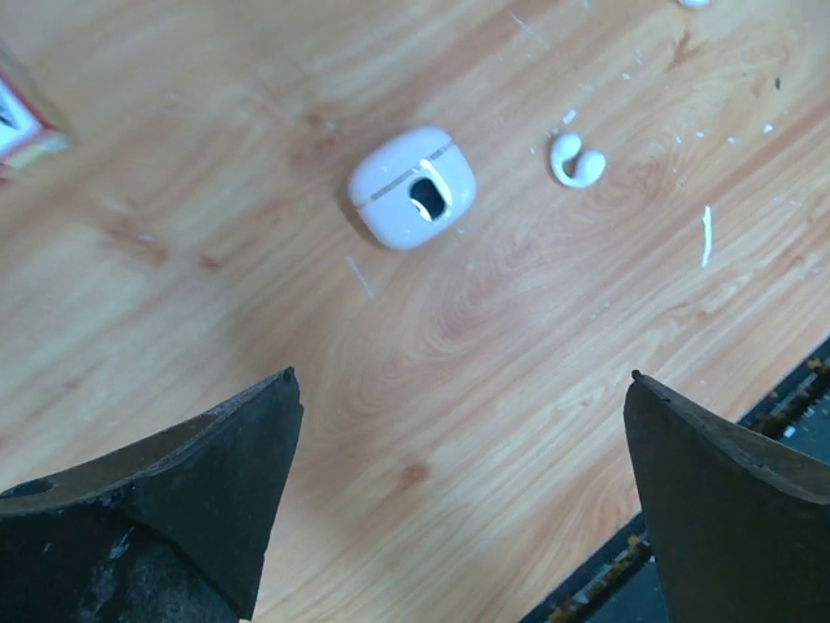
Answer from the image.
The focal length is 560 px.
[request] Find the true width of the cream charging case. Give it in inches. Tell me briefly.
[reply] I'd estimate 2.1 inches.
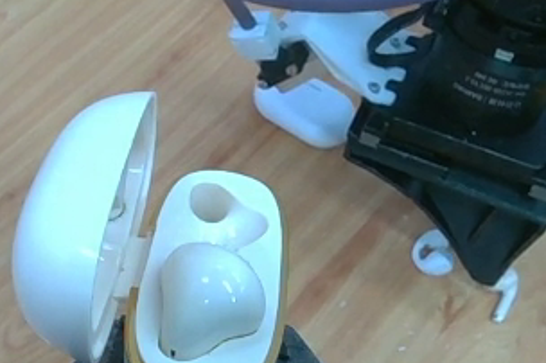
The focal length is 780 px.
[request] Find the true width of the earbud @ column 212, row 288. Give it in inches. Tell me briefly.
[reply] I'd estimate 0.6 inches.
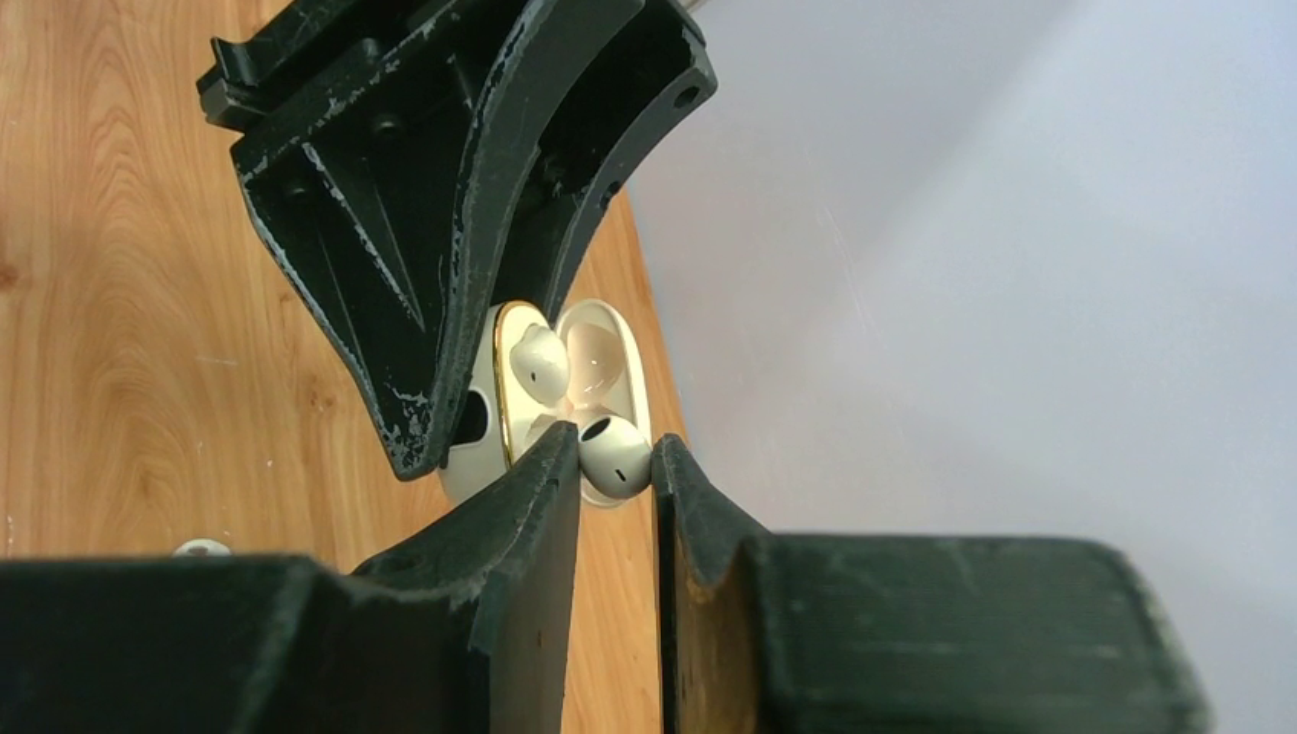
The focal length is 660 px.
[request] Find the true width of the glossy white earbud @ column 537, row 355. Give it in inches. Tell me briefly.
[reply] I'd estimate 0.6 inches.
